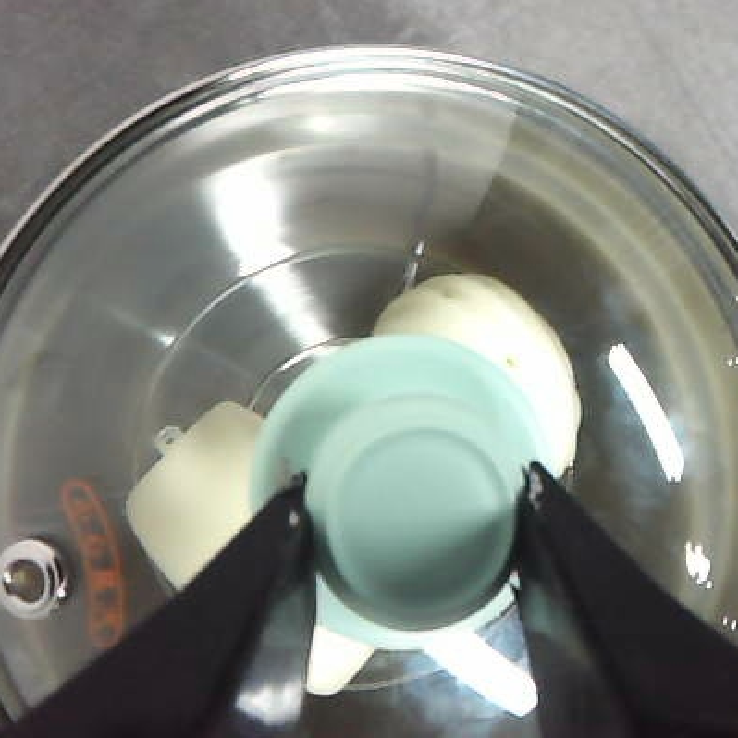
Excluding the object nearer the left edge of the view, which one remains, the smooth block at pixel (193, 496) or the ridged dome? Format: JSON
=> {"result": "the ridged dome"}
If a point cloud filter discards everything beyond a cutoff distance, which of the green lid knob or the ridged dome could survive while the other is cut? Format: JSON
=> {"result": "the green lid knob"}
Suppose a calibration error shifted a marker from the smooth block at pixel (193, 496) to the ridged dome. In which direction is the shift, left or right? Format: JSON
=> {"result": "right"}
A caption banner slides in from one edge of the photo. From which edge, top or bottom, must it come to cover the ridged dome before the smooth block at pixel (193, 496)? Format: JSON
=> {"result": "top"}
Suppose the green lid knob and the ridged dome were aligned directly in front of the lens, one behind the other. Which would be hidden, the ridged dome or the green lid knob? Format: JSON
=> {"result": "the ridged dome"}
